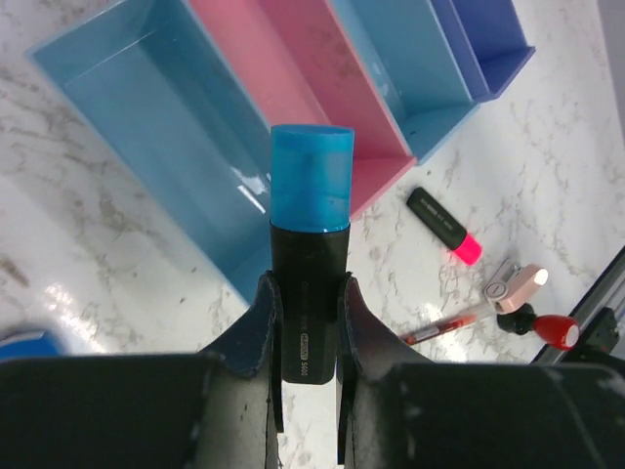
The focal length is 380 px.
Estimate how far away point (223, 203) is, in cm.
27.7
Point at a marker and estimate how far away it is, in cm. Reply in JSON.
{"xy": [431, 212], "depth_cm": 36.0}
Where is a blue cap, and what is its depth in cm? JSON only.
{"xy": [311, 155], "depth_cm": 11.2}
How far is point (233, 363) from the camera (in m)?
0.07
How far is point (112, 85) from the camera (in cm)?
23.4
